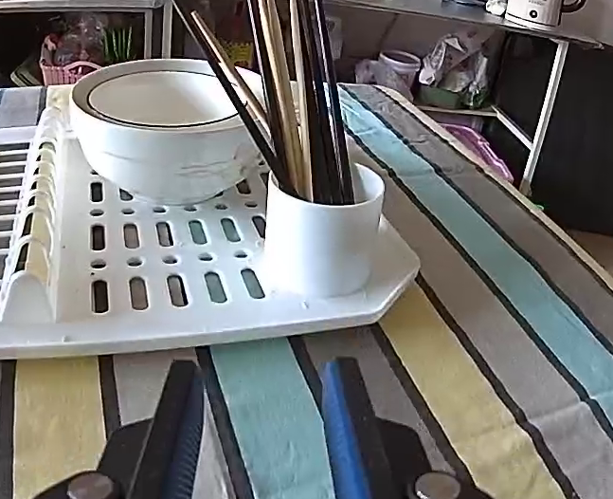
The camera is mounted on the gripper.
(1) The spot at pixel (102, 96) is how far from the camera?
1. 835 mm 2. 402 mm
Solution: 2.
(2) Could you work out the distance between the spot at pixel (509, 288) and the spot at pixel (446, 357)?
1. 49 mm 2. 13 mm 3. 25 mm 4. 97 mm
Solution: 4.
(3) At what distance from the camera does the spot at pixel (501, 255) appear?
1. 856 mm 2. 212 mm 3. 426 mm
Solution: 3.
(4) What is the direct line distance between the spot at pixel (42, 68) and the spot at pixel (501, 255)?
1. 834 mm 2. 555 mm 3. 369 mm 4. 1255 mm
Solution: 4.
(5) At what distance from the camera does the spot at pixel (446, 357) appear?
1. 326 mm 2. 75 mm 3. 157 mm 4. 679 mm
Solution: 1.
